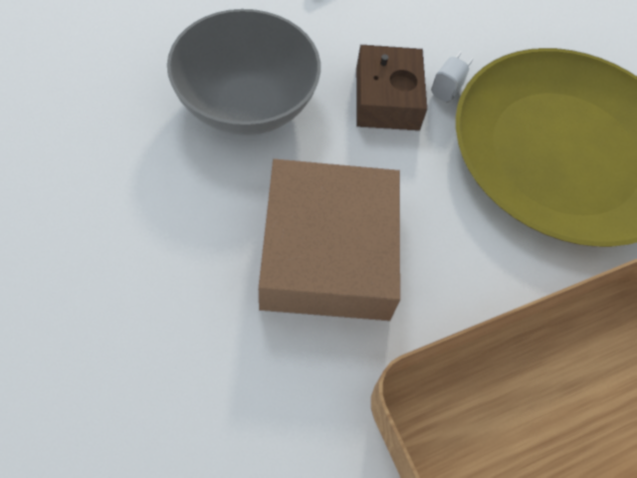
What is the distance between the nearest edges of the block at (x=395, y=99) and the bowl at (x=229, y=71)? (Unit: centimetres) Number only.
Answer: 3.9
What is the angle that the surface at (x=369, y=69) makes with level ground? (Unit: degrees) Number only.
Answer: 0
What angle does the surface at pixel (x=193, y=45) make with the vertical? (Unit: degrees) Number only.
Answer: 21
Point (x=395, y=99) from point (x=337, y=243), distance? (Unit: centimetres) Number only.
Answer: 16.0
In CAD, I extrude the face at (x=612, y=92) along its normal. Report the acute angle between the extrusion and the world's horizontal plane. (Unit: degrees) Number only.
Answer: 67
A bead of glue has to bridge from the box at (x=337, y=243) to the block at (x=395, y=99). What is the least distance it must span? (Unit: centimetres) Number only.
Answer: 7.3
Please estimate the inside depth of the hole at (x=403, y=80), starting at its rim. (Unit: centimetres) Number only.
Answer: 0.8
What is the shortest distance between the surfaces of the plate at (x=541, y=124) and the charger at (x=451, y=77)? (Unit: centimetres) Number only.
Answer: 0.5
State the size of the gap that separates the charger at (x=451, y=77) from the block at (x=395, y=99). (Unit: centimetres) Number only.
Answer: 1.1
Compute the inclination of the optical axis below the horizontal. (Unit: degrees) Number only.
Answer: 62
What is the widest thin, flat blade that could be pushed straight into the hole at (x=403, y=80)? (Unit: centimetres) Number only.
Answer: 2.5
